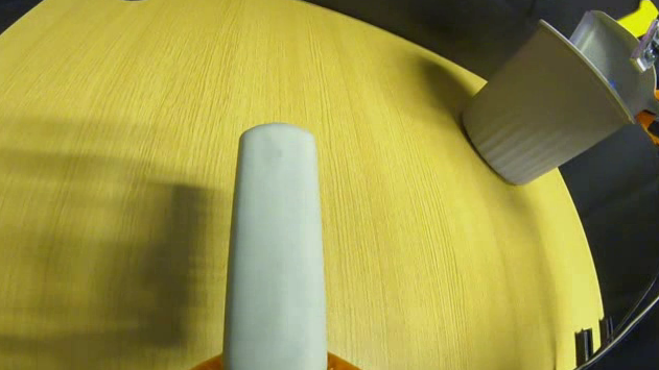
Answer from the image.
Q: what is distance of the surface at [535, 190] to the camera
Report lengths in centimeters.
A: Depth: 52 cm.
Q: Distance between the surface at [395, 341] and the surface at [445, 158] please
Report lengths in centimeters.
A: Straight line: 27 cm.
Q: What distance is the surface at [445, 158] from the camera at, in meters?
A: It's 0.42 m away.
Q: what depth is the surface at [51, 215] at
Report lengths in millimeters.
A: Close to 172 mm.
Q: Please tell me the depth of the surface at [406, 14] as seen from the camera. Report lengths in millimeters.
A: I'd say 531 mm.
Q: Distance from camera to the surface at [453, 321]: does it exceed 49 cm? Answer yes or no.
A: no
